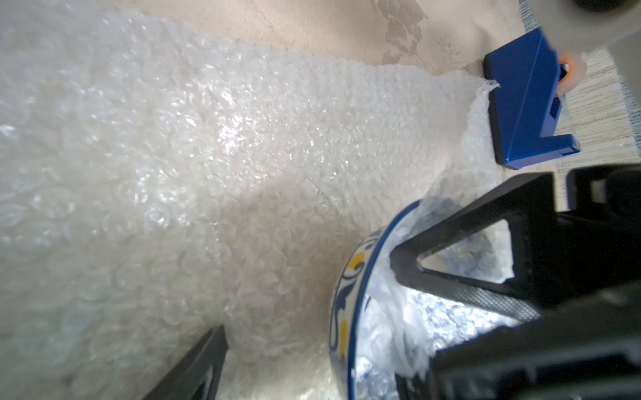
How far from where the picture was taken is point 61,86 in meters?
0.08

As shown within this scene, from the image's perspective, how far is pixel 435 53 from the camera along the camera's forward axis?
0.22m

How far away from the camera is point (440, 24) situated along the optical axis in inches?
9.12

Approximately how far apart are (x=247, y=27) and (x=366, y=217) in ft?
0.40

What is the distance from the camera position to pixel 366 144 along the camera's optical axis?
15.2 cm

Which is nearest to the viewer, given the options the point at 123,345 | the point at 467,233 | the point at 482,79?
the point at 123,345

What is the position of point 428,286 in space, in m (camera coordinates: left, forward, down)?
(-0.056, 0.109, 0.041)

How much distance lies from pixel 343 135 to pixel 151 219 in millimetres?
108

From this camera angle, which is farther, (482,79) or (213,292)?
(482,79)

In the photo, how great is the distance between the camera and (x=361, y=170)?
0.15m

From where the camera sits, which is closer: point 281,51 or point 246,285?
point 246,285

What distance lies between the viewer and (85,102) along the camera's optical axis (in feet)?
0.27

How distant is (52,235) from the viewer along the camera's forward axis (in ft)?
0.24

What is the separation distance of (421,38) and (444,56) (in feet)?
0.12

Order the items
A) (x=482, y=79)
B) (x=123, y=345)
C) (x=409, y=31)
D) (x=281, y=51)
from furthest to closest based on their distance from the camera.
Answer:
(x=482, y=79)
(x=409, y=31)
(x=281, y=51)
(x=123, y=345)

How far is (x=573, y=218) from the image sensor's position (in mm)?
95

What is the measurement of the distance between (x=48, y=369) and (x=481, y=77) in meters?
0.40

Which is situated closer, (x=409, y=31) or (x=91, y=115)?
(x=91, y=115)

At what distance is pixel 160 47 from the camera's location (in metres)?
0.10

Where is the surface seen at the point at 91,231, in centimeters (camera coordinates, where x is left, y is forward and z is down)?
(7.9, 7.9, 1.2)

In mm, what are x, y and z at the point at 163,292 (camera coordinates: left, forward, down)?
(59, 88, 36)

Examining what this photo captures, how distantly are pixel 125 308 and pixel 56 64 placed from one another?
0.280ft

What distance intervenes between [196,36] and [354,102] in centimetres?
9.5
